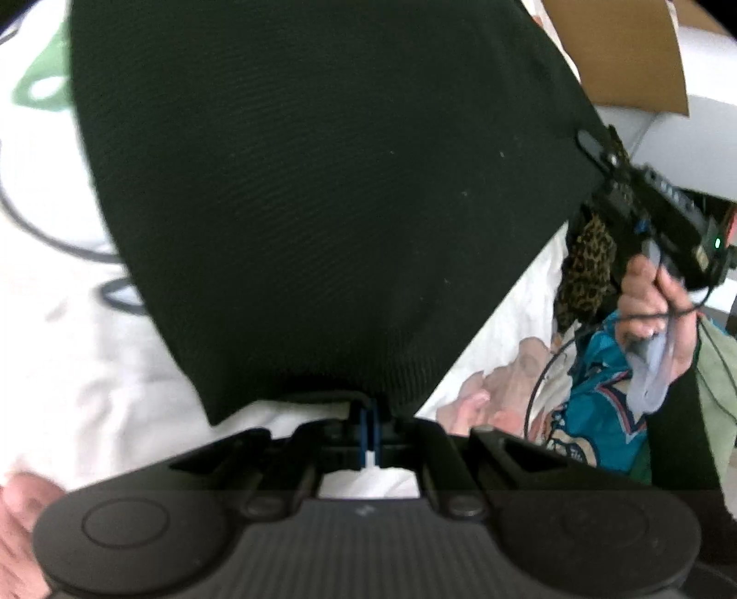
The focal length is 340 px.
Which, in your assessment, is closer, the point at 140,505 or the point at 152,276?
the point at 140,505

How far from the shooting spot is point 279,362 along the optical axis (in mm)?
142

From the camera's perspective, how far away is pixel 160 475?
0.197 ft

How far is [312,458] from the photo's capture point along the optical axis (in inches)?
3.21

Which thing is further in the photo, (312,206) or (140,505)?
(312,206)

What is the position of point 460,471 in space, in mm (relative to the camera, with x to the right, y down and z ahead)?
(21, 36, 70)

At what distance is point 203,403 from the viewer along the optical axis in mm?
127

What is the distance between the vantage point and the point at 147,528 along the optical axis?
4.2 centimetres

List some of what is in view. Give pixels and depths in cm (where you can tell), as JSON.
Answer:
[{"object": "bed", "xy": [83, 346]}, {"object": "black garment", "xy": [323, 184], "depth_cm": 13.8}]

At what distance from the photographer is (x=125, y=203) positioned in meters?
0.097

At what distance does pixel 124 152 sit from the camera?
0.299ft

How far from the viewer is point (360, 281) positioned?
15.2cm

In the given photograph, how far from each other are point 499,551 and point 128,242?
14.2 cm

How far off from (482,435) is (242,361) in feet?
0.325

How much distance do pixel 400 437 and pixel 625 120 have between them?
0.649 m

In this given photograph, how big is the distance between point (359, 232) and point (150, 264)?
0.091 meters

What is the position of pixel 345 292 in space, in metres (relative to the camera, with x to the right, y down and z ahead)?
(-0.010, -0.009, 0.150)

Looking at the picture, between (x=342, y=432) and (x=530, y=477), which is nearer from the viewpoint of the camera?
(x=530, y=477)
